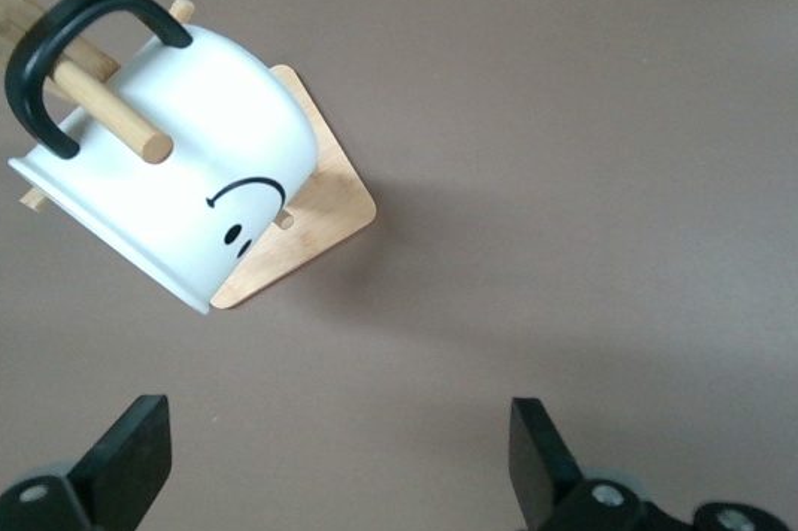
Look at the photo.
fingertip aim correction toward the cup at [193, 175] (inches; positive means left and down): 2, -3
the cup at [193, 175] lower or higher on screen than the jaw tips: higher
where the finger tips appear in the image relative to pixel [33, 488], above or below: above
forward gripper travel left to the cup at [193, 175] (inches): 2
